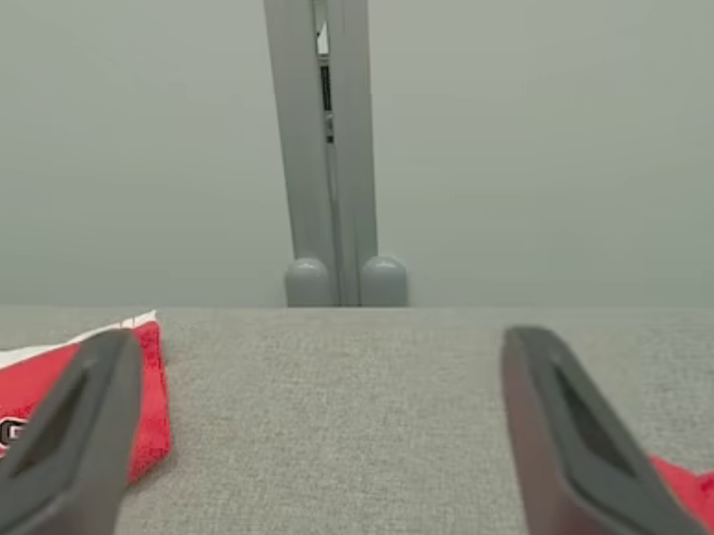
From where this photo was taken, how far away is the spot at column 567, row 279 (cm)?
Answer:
72.7 cm.
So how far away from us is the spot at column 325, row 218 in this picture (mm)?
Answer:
728 mm.
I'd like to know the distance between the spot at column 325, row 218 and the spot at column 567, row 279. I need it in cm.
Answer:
19.4 cm.
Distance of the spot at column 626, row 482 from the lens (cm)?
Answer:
8.3 cm.
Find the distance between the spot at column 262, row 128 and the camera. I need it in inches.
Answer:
27.3 in.
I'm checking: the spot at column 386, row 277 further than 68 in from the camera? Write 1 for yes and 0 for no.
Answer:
0
